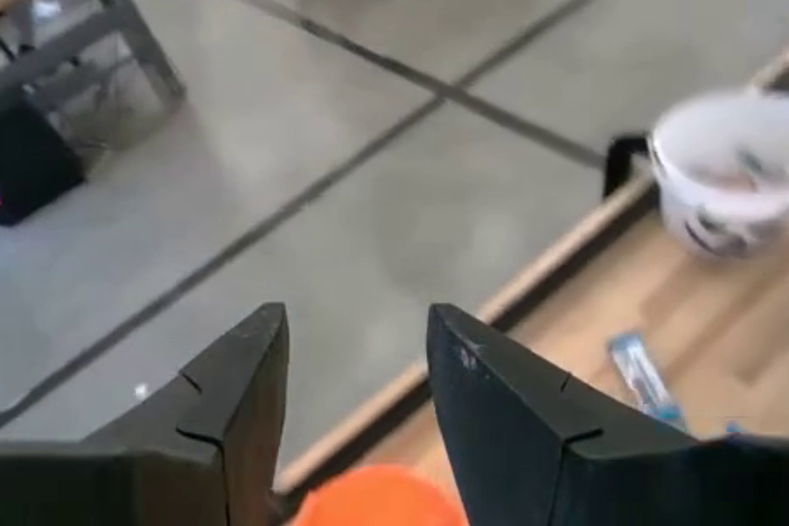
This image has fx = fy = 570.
How much higher or lower than the tool line is the round orange plastic cup located at (x=375, y=505), as seen by the wrist camera? A rough figure will do.
Answer:
That's 306 mm down, gripper frame.
How far left or right should I steer the arm to line up with the round orange plastic cup located at (x=375, y=505)? A rough figure will do.
Answer:
Probably 40 mm to the right.
How far does the arm still need to advance before the fingertips are even with the round orange plastic cup located at (x=375, y=505)? A rough figure will do.
Answer:
Roughly 255 mm.
